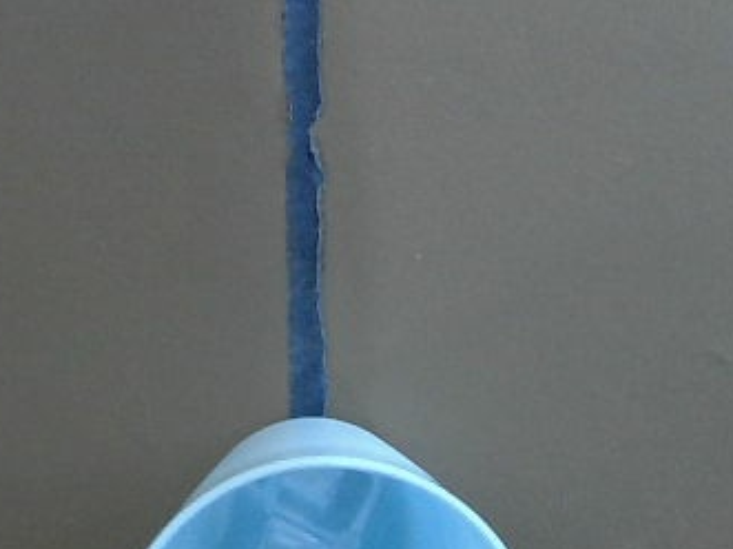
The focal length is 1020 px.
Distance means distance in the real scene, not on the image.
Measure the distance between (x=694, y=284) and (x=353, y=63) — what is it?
0.341 feet

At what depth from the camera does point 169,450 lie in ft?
0.856

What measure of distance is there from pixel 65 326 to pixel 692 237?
0.161 metres

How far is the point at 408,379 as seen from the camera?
0.265m

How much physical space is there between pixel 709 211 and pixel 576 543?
9.2 cm

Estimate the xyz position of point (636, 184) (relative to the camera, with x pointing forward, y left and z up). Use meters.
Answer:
(0.266, -0.068, 0.023)

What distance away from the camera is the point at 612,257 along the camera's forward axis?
26.7cm

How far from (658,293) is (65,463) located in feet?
0.518

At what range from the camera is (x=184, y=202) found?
256 mm

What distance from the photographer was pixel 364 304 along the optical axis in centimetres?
26.2

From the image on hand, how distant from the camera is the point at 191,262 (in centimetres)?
25.8

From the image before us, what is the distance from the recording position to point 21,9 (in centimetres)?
24.9

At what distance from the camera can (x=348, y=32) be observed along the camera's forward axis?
257mm

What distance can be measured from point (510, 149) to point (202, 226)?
0.264ft

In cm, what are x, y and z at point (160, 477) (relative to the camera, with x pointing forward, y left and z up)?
(26.1, 5.3, -5.2)

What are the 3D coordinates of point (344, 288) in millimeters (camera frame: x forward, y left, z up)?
(262, 6, -4)

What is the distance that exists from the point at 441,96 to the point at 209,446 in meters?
0.107

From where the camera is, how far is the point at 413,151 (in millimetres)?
260
